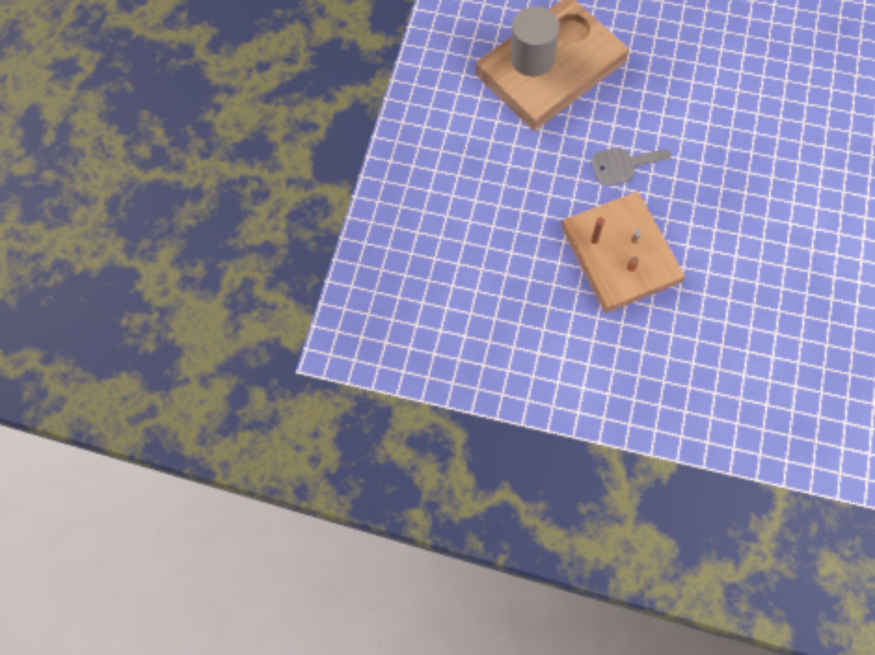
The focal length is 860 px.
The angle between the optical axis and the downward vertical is 20 degrees.
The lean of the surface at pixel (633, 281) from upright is 89 degrees.
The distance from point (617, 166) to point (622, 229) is 5.2 cm.
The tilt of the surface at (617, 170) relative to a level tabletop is 0 degrees.
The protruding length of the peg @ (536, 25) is 3.4 cm.
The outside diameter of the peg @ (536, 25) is 3.1 cm.
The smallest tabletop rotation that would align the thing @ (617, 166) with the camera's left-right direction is 13 degrees.
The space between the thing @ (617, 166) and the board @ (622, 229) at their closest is 1.3 cm.
